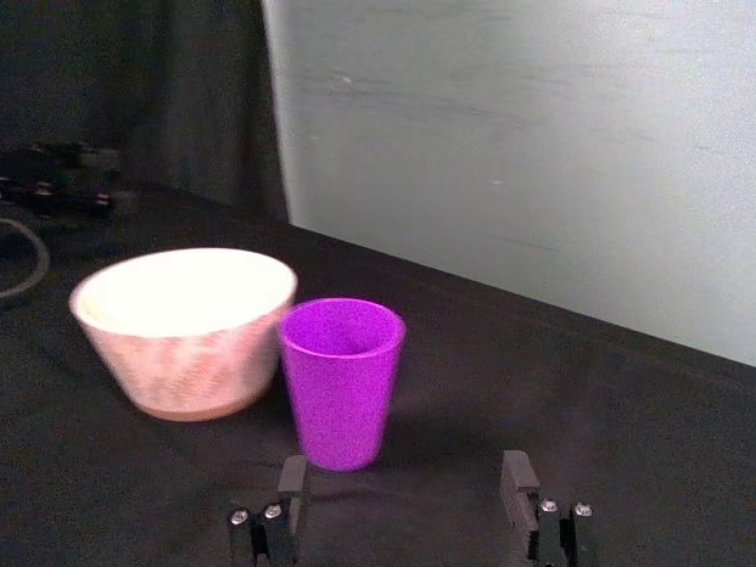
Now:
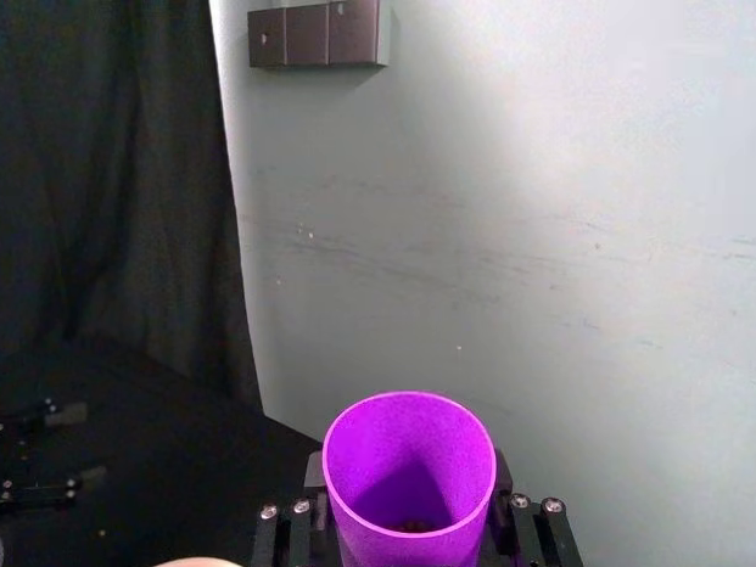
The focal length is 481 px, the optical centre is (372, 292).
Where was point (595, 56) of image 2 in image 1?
out of view
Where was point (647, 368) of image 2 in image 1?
[702, 177]
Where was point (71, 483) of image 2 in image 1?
[103, 196]
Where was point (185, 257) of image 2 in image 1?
[221, 107]
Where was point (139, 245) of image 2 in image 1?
[176, 91]
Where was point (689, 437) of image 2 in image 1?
[745, 252]
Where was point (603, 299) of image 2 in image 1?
[657, 104]
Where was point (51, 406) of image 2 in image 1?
[87, 147]
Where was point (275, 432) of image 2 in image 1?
[306, 236]
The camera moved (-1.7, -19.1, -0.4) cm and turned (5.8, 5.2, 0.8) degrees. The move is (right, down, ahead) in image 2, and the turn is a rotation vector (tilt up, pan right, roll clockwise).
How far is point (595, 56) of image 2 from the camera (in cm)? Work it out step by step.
In image 1: out of view, so can't triangulate
Estimated depth ≈ 58.7 cm
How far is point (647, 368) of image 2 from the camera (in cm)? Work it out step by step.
In image 1: (702, 177)
Lens distortion: small
Without the rotation = (702, 177) rotated by (-5.8, -5.2, -0.8) degrees = (635, 228)
Parallax in y = 228 - 368 = -140 px
Pixels from centre = 228 - 292 = -64 px
Depth = (focal length · move down - pixels from centre · move ahead) / parallax = (481 · (-19.1) - (-64) · (-0.4)) / (-140) = (-9187.1 - 25.6) / (-140) = -9212.7 / (-140) = 65.8 cm
